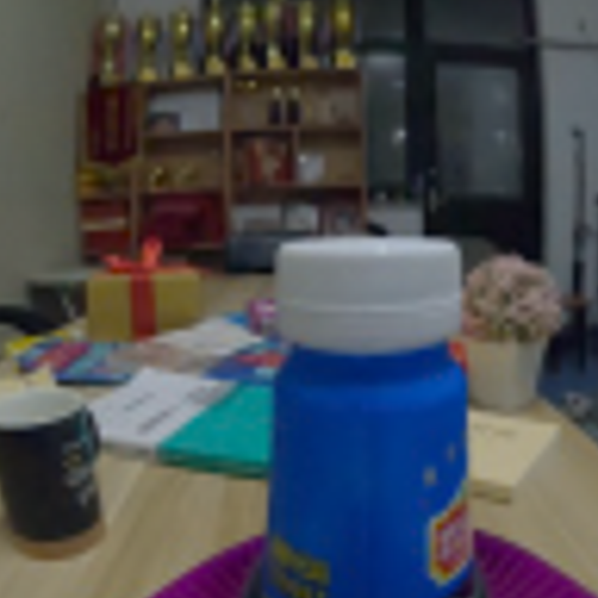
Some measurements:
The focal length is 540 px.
Q: How far away from the viewer does the dark doorway at <457, 109> sit? (Unit: meters) Reply in plain English.
A: The picture puts the dark doorway at <457, 109> at a depth of 3.45 m.
Q: how about the blue bottle at <364, 526>, is it farther than 0.05 m from the camera
A: Yes.
Q: From the camera, how far is the dark cup at <46, 464>? (Unit: meters) Reply in plain English.
A: The dark cup at <46, 464> is at a depth of 0.31 m.
Q: Estimate the true distance between point <15, 158> and the dark doorway at <457, 109>. (Unit: meters) Reply in plain English.
A: The distance from point <15, 158> to the dark doorway at <457, 109> is 2.79 m.
Q: Tell me the distance between the camera and point <15, 158>. (Unit: meters) Reply in plain English.
A: The camera is separated from point <15, 158> by 2.52 m.
Q: Camera-wise, the yellowish sheet at <507, 445> or point <302, 227>, which is closer? Reply in plain English.
A: Of point <302, 227> and the yellowish sheet at <507, 445>, the one nearer the lens is the yellowish sheet at <507, 445>.
Q: Camera distance of point <158, 96>? (Unit: meters) Reply in plain English.
A: Point <158, 96> sits 3.37 m from the camera.
Q: please estimate depth for point <258, 202>
(Unit: meters) Reply in plain English.
A: The camera depth at point <258, 202> is 3.45 m.
